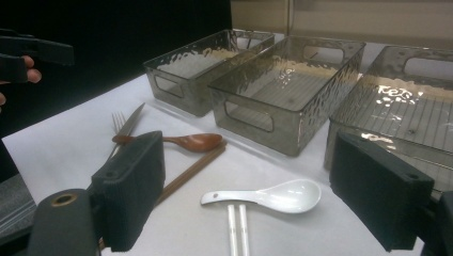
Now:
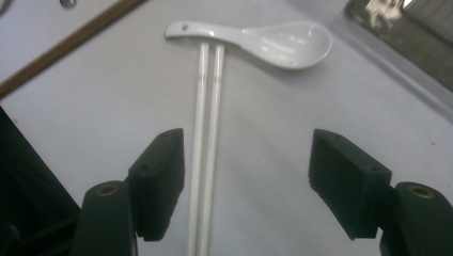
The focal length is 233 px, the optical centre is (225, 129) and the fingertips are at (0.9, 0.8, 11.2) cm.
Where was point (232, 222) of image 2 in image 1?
out of view
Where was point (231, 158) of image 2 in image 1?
out of view
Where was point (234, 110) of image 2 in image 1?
[262, 253]
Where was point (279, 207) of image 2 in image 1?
out of view
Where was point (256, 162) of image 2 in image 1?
out of view
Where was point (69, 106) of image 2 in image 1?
out of view
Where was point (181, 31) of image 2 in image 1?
[212, 198]
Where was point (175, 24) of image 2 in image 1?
[208, 194]
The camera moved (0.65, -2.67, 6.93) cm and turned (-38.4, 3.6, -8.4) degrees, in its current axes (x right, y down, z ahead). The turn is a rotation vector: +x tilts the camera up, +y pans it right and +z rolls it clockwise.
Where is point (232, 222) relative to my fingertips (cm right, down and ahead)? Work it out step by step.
Match in image 1: out of view, so can't triangulate
Depth: about 16.3 cm
Right of the camera = (x - centre x) * depth / focal length = (232 - 225) * 16.3 / 233 = 0.5 cm
Down from the camera = (y - centre y) * depth / focal length = (222 - 129) * 16.3 / 233 = 6.5 cm
Offset = (right, down, depth) - fingertips = (0.5, 6.5, 16.3) - (0.9, 0.8, 11.2) = (-0.4, 5.7, 5.1) cm
Would closing now pinch that exact spot? no
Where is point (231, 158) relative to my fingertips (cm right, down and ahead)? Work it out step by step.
Match in image 1: out of view, so can't triangulate
Depth: about 17.4 cm
Right of the camera = (x - centre x) * depth / focal length = (231 - 225) * 17.4 / 233 = 0.4 cm
Down from the camera = (y - centre y) * depth / focal length = (158 - 129) * 17.4 / 233 = 2.2 cm
Offset = (right, down, depth) - fingertips = (0.4, 2.2, 17.4) - (0.9, 0.8, 11.2) = (-0.5, 1.4, 6.2) cm
Would closing now pinch that exact spot? no
